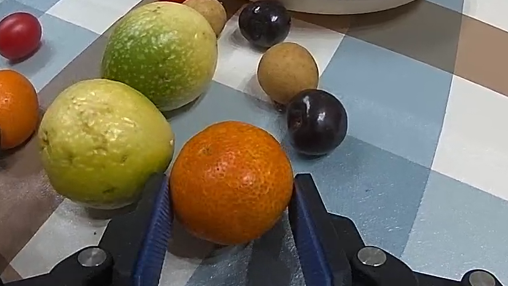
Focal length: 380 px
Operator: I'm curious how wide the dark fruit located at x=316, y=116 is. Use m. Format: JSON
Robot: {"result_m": 0.027}
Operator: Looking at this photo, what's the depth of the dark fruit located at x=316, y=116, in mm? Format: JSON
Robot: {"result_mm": 161}
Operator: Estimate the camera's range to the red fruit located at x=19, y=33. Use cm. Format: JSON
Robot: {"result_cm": 22.3}
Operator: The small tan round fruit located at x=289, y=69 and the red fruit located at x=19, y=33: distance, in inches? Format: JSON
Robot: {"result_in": 7.0}
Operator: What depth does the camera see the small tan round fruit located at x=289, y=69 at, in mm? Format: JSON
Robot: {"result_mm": 176}
